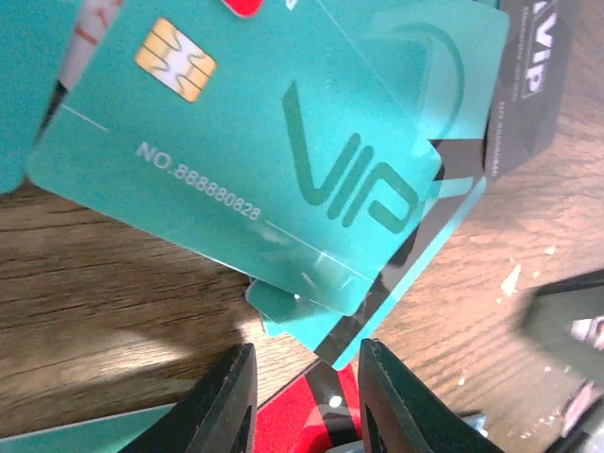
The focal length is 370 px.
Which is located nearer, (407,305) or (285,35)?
(285,35)

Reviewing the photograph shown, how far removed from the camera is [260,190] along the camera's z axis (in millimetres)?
78

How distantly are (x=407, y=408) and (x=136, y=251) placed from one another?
56 mm

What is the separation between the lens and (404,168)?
0.103m

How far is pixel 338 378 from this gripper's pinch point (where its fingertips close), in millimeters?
35

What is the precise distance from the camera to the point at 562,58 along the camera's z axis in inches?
5.59

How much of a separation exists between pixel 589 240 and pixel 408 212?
21.3 cm

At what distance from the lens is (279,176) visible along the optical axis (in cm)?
7.9

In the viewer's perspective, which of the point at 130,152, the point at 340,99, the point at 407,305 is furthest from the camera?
the point at 407,305

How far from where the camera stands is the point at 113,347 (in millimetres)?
73

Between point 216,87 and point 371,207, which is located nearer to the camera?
point 216,87

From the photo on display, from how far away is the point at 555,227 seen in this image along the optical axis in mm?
202

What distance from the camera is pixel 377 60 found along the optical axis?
0.085 meters

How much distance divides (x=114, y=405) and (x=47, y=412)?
0.012 metres

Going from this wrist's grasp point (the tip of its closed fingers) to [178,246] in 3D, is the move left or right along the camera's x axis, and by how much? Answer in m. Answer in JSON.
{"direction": "left", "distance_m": 0.026}

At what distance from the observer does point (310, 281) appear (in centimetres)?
9.6

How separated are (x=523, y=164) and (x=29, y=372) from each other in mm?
175

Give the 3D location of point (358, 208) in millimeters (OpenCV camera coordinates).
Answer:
(14, -6, 97)

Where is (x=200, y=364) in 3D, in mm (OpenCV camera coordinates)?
(-25, 32, 88)

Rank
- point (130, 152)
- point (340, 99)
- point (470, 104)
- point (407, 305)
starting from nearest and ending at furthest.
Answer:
point (130, 152) < point (340, 99) < point (470, 104) < point (407, 305)

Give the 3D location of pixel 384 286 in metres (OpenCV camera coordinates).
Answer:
(0.025, 0.018, 0.116)

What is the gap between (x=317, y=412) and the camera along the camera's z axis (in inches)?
4.86

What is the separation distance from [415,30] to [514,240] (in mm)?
124

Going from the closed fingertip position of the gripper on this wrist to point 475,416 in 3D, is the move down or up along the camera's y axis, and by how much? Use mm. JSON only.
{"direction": "down", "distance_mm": 78}

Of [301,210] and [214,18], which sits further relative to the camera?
[301,210]

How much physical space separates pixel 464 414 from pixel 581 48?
0.196 metres

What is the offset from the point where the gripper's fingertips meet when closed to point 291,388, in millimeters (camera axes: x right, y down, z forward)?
(-5, 13, 16)
